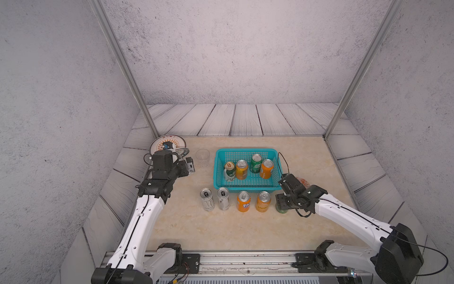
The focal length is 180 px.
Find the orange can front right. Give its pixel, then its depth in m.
(263, 200), 0.822 m
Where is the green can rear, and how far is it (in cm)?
(256, 162), 96.4 cm
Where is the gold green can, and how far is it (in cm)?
(229, 177), 96.2 cm
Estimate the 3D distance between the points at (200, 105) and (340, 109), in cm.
84.8
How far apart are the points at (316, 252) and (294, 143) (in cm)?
68.8
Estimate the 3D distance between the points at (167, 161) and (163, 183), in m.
0.080
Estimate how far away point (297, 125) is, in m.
1.205
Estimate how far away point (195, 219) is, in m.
0.872
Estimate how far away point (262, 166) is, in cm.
94.8
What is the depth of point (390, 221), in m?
0.777
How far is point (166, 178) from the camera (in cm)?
57.1
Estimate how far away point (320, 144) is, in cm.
120.2
